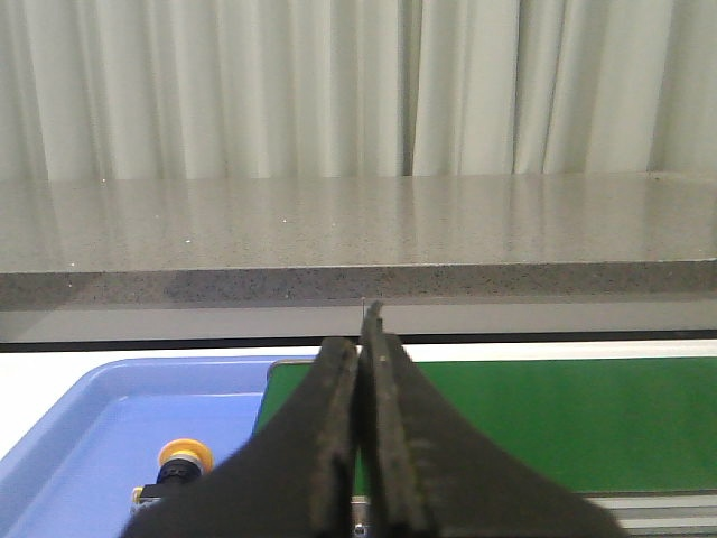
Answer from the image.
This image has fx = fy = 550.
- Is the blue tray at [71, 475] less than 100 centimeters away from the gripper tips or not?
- Yes
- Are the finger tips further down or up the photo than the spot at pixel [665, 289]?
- Down
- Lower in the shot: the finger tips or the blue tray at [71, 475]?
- The blue tray at [71, 475]
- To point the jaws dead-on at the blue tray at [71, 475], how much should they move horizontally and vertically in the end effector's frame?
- 21.1 centimeters left; 23.4 centimeters down
